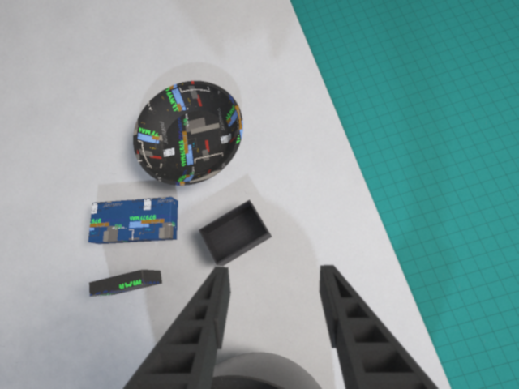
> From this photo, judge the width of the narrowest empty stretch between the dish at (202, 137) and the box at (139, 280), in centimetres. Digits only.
9.4
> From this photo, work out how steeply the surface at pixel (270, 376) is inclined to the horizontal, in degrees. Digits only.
89
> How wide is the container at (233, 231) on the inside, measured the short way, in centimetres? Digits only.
3.9
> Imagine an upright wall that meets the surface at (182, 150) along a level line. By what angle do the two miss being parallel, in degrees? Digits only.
90
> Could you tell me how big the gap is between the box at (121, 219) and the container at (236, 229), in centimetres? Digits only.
3.5
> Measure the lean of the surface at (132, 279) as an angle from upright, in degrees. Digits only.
90
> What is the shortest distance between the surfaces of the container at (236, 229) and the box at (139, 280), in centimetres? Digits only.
6.5
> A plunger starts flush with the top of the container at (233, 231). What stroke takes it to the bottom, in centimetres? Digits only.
2.6
